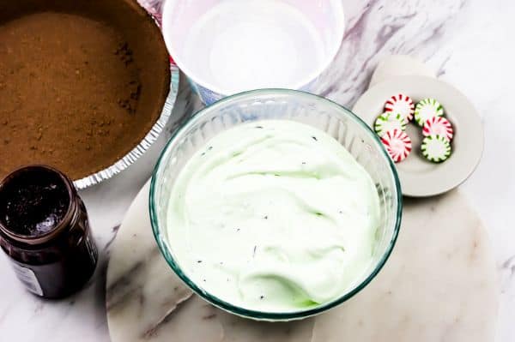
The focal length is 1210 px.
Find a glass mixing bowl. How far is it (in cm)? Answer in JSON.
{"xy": [281, 111], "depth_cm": 89.1}
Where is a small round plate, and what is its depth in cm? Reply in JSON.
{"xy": [463, 140], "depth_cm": 93.4}
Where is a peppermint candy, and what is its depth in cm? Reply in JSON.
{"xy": [396, 145], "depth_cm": 92.8}
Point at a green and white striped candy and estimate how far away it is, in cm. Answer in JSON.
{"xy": [389, 123], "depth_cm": 93.4}
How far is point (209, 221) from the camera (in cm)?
81.9
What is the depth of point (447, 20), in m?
1.02
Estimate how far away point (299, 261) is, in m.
0.81
